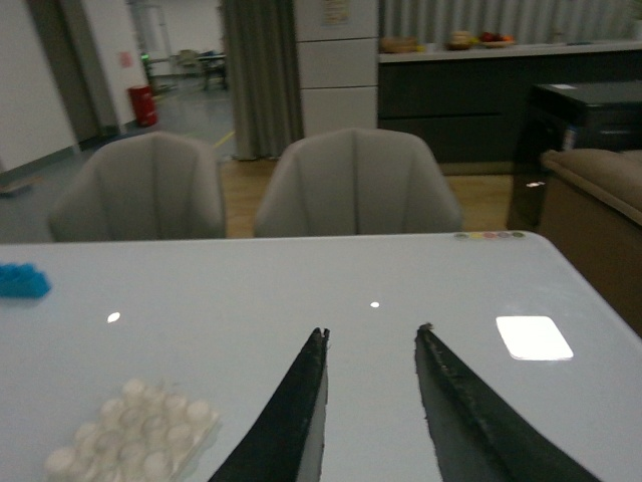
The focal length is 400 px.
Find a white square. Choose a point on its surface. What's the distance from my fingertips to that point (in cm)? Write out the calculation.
Where the fingertips would meet: at (352, 335), depth ≈ 10.0 cm
White square: at (532, 336), depth ≈ 55.4 cm
Forward = object depth − fingertip depth = 55.4 − 10.0 = 45.4 cm
Right of the fingertips ≈ 28.6 cm
Down from the fingertips ≈ 10.4 cm
Total distance = √(forward² + right² + down²) = √(45.4² + 28.6² + 10.4²) = 54.7 cm
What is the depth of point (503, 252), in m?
0.754
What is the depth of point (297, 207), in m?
0.951
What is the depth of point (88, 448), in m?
0.397
